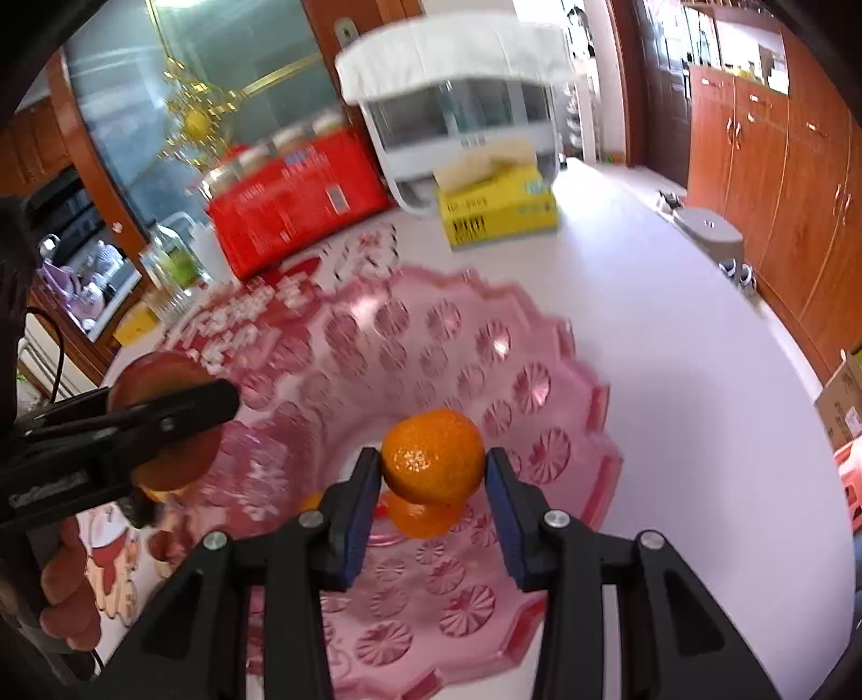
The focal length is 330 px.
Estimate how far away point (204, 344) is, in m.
0.405
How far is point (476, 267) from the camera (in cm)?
33.8
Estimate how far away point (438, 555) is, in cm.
16.0
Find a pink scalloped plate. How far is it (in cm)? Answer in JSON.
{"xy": [327, 370], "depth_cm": 25.6}
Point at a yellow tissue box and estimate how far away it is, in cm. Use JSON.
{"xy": [513, 202], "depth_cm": 32.1}
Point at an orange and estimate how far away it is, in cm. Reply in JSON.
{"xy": [432, 453], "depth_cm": 9.9}
